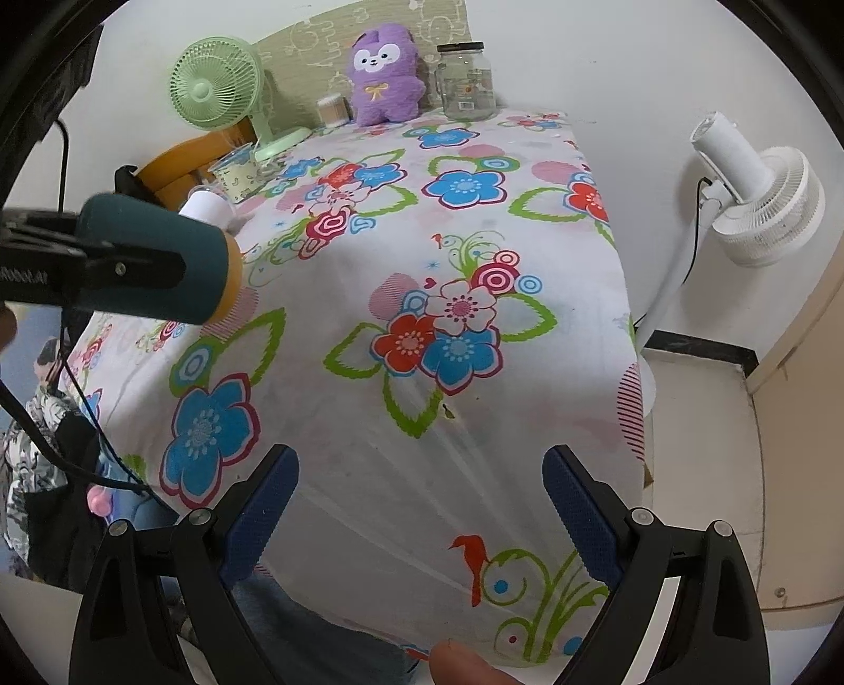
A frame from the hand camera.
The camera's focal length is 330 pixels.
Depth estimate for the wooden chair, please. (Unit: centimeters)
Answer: Close to 70 cm.
